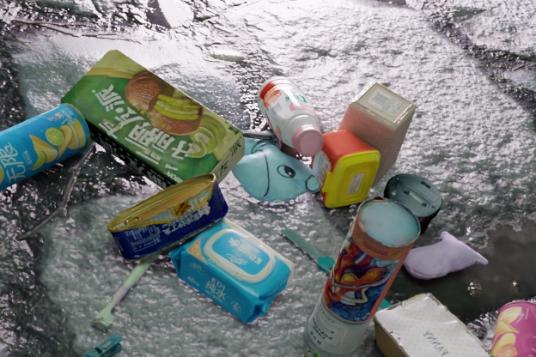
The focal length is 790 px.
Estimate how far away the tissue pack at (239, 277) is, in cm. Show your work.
Endpoints: (174, 249), (266, 312)
Physical span ≈ 13.8 cm
Apparent span = √((266 - 174)² + (312 - 249)²) = 112 px
Distance = focal length × physical span / apparent span = 790 × 13.8 / 112 = 97.3 cm
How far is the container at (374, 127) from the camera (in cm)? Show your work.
Endpoints: (415, 110), (374, 178)
Physical span ≈ 11.7 cm
Apparent span = √((415 - 374)² + (178 - 110)²) = 79 px
Distance = focal length × physical span / apparent span = 790 × 11.7 / 79 = 117.0 cm
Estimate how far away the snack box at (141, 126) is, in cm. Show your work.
Endpoints: (79, 79), (227, 175)
Physical span ≈ 24.2 cm
Apparent span = √((227 - 79)² + (175 - 79)²) = 176 px
Distance = focal length × physical span / apparent span = 790 × 24.2 / 176 = 108.6 cm
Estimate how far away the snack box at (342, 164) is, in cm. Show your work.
Endpoints: (343, 130), (343, 207)
Physical span ≈ 10.9 cm
Apparent span = 207 - 130 = 77 px
Distance = focal length × physical span / apparent span = 790 × 10.9 / 77 = 111.8 cm
